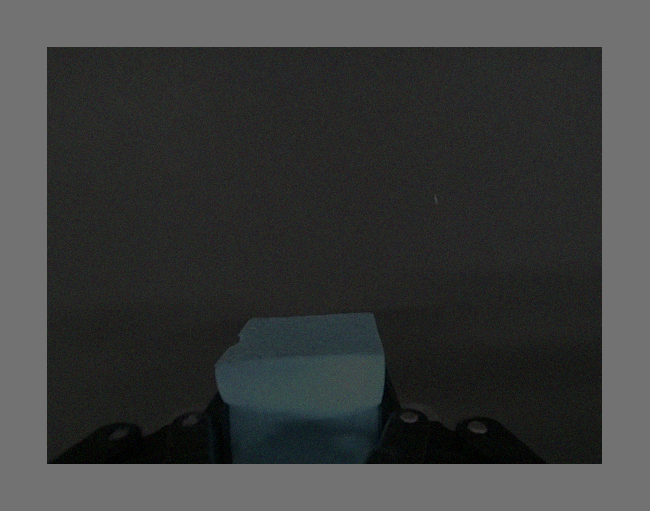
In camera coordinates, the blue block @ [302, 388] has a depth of 12 cm.
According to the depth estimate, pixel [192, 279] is 27 cm from the camera.
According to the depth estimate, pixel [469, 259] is 26 cm from the camera.
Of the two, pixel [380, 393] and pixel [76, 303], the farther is pixel [76, 303].
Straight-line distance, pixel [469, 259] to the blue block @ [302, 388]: 18 cm.
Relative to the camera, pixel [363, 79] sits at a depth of 24 cm.
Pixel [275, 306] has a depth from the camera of 27 cm.
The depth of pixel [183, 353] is 28 cm.
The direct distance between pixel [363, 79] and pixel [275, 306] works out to 16 cm.
